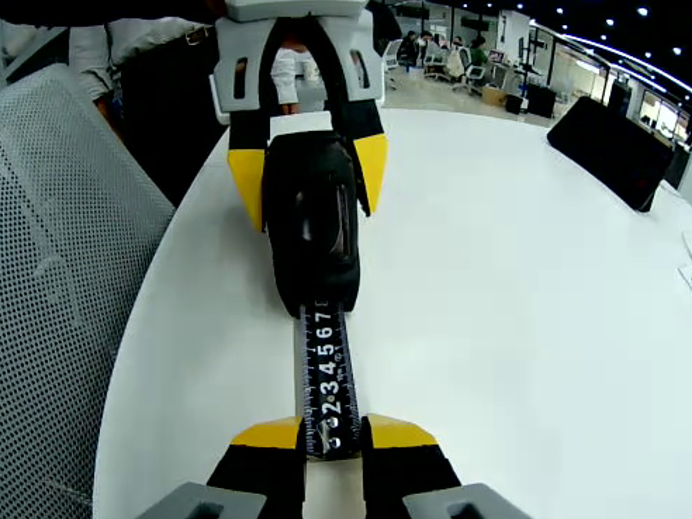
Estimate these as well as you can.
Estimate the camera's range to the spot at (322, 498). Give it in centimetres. about 9.5 cm
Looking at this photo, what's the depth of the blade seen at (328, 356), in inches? about 5.3 in
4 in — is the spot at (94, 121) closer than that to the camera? no
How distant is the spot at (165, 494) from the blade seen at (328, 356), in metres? about 0.108 m
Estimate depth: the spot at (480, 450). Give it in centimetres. about 10.7 cm
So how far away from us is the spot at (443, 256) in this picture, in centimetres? about 20.2 cm
